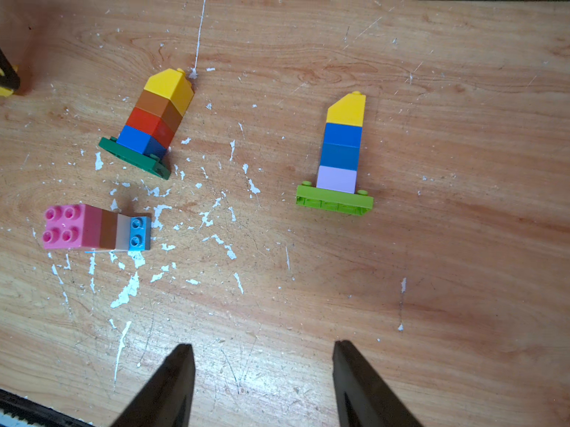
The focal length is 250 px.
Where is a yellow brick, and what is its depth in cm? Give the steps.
Pixel: (345, 112)
Edges: (331, 105), (364, 109)
Span in pixels = √((364 - 331)² + (109 - 105)²) = 33 px
Real span ≈ 2.9 cm
Depth = focal length × real span / span in pixels = 250 × 2.9 / 33 = 22.0 cm
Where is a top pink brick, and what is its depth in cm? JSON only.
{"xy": [73, 222], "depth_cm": 19.1}
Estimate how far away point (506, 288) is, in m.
0.21
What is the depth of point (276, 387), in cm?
21.7
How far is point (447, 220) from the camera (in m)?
0.23
